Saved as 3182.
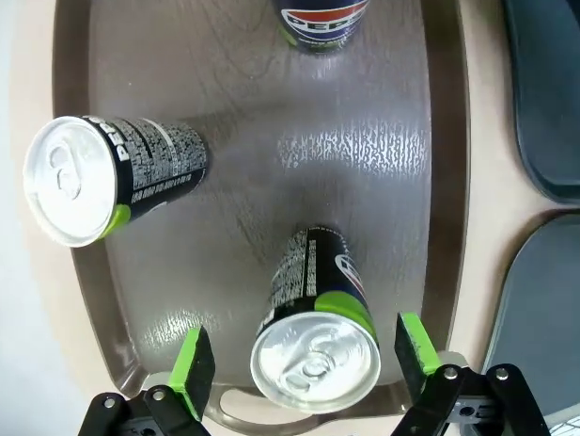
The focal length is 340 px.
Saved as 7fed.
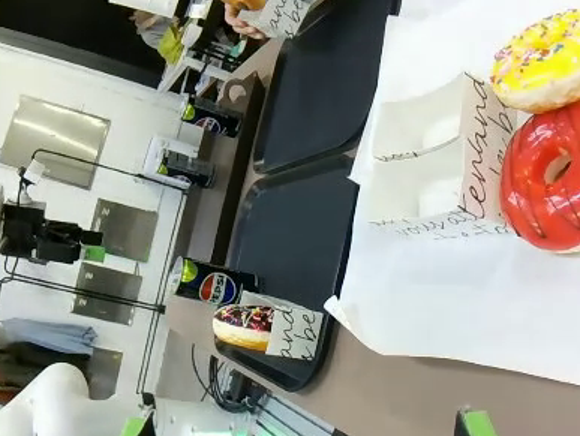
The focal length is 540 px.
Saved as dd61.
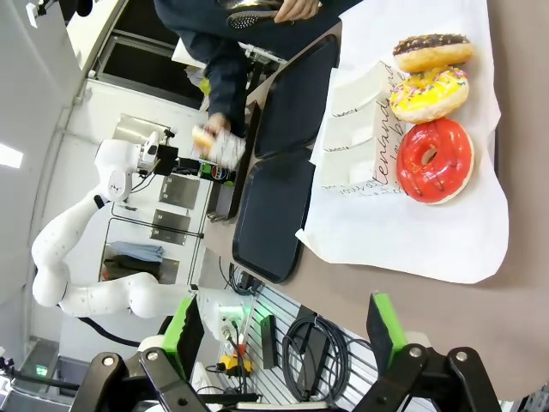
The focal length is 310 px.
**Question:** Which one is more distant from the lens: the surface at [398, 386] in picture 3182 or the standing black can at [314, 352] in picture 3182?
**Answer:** surface at [398, 386] in picture 3182

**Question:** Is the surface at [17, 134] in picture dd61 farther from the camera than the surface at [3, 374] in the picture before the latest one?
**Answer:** nope

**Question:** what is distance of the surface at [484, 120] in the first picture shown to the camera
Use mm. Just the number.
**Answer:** 208

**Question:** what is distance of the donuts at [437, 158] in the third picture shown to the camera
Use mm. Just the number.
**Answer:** 276

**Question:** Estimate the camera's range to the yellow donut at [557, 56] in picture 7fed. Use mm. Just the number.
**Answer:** 273

